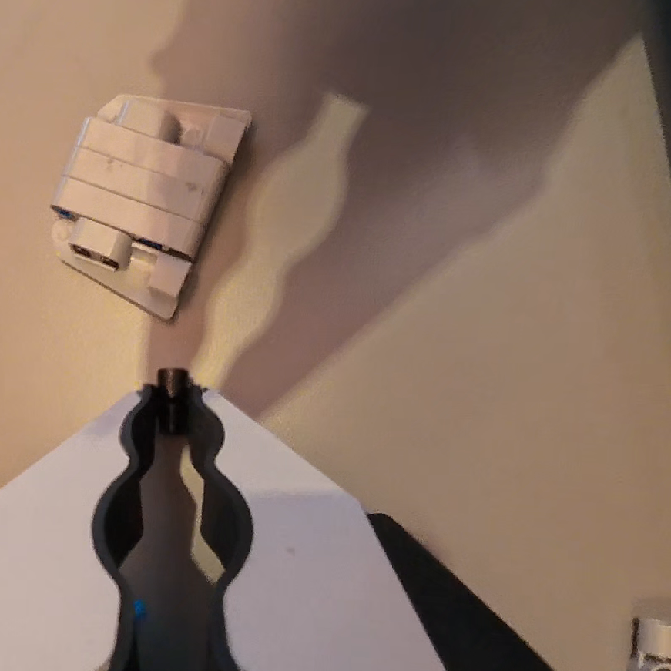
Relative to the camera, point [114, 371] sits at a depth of 151 mm.
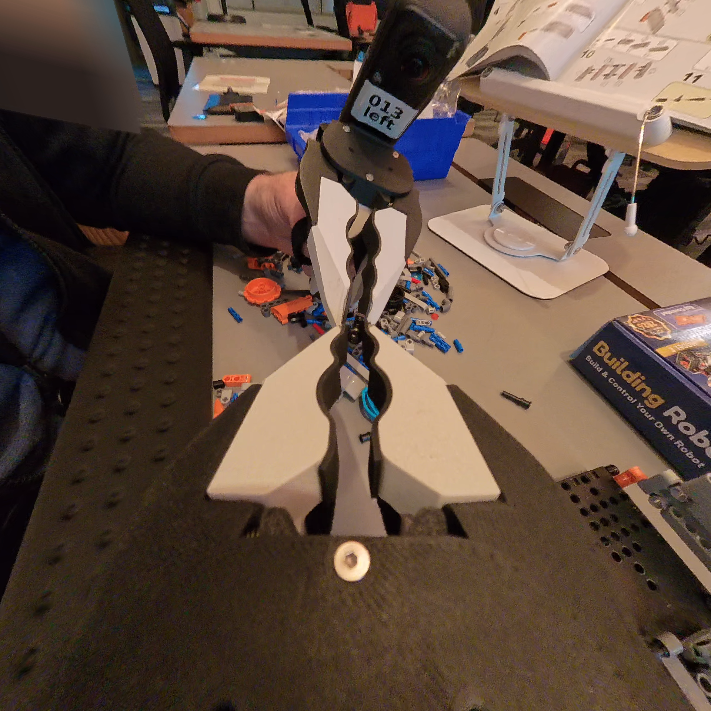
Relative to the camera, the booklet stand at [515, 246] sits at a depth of 424 mm.
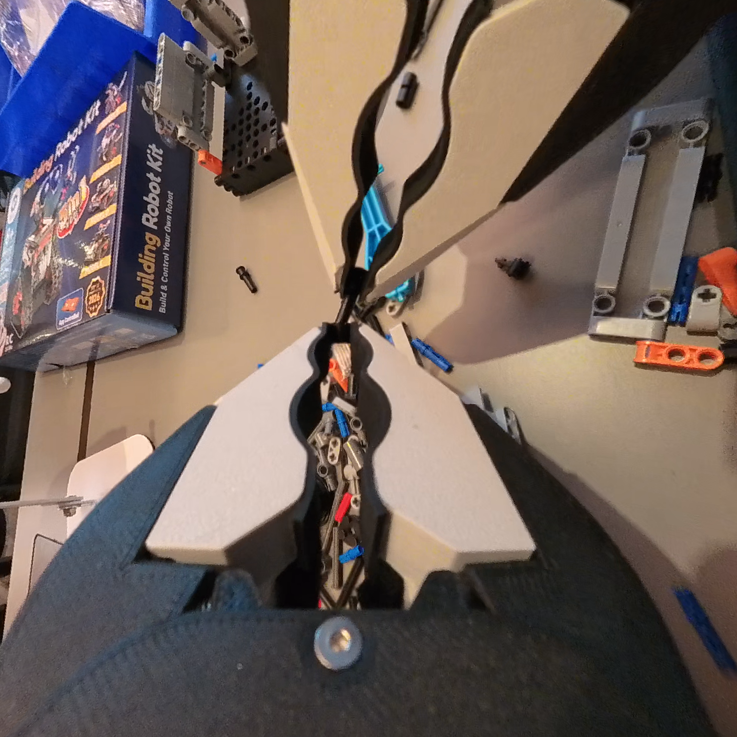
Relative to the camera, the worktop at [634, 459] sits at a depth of 154 mm.
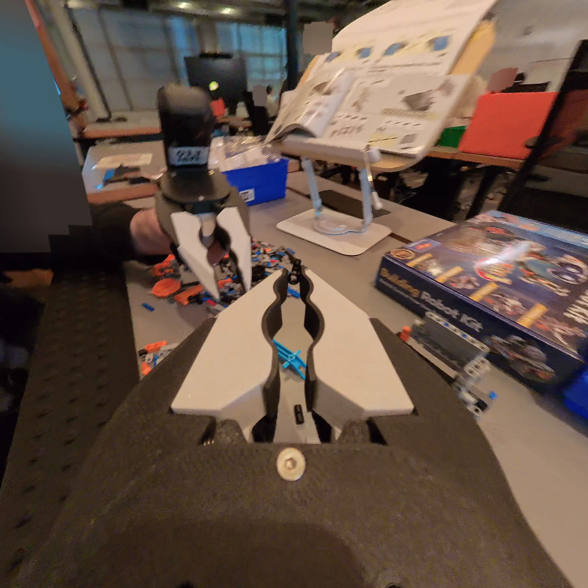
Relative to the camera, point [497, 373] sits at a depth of 268 mm.
